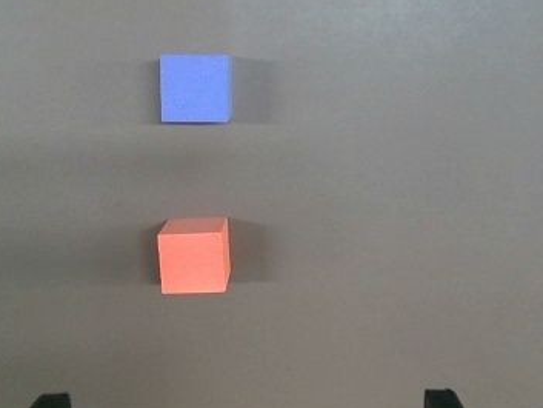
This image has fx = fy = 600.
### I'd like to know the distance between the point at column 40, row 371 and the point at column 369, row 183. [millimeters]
approx. 416 mm

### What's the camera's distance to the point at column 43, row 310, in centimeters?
approx. 65.2 cm

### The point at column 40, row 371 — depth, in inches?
approx. 26.4 in

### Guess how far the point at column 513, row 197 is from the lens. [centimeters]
approx. 61.3 cm

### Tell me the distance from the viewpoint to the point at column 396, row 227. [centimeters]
approx. 62.3 cm

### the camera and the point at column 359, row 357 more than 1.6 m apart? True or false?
false

